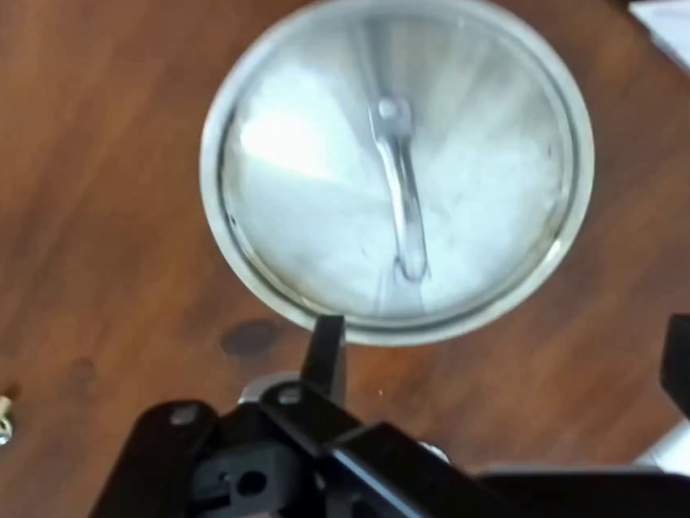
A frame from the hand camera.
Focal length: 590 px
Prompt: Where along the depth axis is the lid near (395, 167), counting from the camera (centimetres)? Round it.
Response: Approximately 31 centimetres.

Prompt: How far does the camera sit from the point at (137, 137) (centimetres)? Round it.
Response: About 31 centimetres from the camera.

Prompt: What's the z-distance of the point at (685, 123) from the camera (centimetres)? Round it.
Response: 32 centimetres, roughly.

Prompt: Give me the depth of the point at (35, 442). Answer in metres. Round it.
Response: I'd say 0.41 metres.

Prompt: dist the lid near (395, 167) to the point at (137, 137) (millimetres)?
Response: Around 129 millimetres.

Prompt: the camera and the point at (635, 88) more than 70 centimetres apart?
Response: No

